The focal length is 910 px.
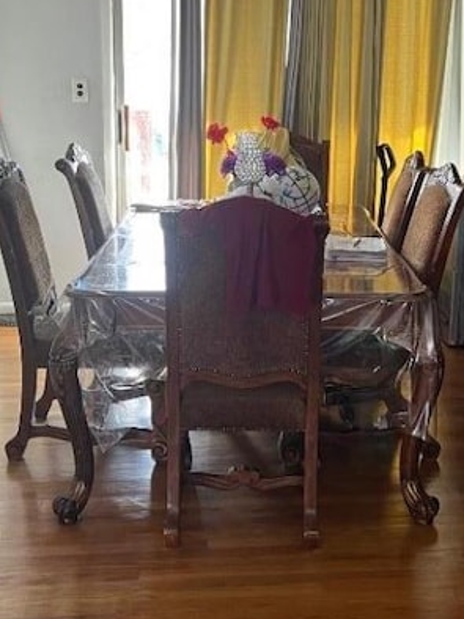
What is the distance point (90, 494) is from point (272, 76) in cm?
266

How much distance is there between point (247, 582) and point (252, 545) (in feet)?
0.65

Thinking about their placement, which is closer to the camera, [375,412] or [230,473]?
[230,473]

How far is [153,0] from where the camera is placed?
4869mm

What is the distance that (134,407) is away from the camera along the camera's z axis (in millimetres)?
3841

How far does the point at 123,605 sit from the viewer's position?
2.52m

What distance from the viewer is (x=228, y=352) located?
2651 mm

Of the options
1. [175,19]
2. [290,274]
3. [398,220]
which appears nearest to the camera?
[290,274]

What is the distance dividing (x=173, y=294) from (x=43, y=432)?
1.02m

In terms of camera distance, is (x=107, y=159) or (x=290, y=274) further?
(x=107, y=159)

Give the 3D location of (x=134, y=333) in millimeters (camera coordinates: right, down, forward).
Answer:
(-296, 71, 2817)

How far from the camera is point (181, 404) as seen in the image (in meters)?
2.71

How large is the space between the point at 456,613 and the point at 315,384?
2.39ft

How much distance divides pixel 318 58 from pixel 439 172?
177 centimetres

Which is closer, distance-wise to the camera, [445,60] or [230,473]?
[230,473]

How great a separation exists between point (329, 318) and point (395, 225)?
3.41 feet

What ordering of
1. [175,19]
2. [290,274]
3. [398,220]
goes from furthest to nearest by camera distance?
1. [175,19]
2. [398,220]
3. [290,274]

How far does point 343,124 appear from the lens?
4922 mm

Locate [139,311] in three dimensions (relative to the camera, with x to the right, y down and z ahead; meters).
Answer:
(-0.28, 0.00, 2.75)

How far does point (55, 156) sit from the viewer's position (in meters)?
4.98

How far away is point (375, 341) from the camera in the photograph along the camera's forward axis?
3084 millimetres

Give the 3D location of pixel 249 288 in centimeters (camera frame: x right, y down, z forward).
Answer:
(5, -6, 252)

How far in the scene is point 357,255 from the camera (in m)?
3.17
